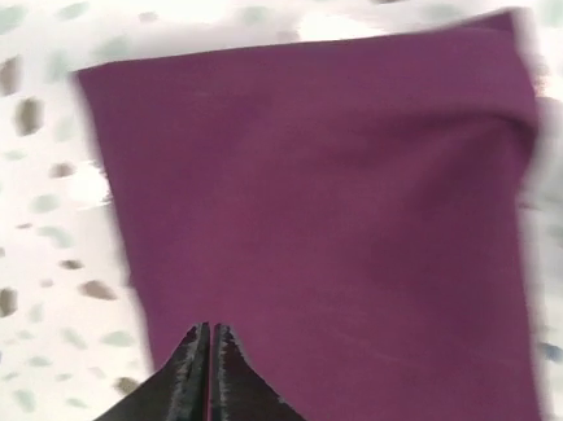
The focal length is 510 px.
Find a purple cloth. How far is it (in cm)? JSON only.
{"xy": [315, 193], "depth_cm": 24.7}
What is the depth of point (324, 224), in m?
0.253
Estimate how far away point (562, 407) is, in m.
0.328
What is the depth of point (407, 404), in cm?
26.6
